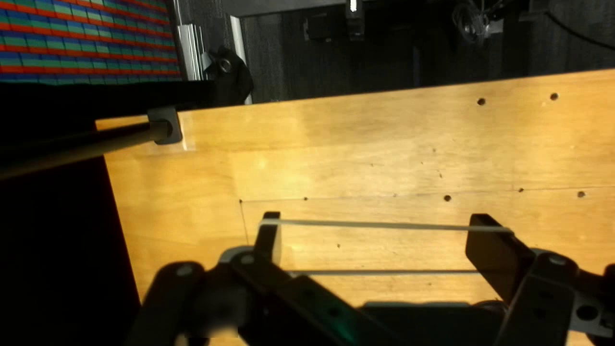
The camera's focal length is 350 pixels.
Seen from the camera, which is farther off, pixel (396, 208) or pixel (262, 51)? Probably pixel (262, 51).
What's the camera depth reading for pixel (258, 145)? Estimated at 510 mm.
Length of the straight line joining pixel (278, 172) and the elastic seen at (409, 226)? That's roughly 202 mm.
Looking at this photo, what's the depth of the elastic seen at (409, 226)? I'd estimate 498 mm.
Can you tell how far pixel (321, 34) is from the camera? About 1302 mm.
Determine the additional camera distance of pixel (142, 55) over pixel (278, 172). Close to 587 mm.
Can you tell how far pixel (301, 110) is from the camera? Somewhere near 485 mm.
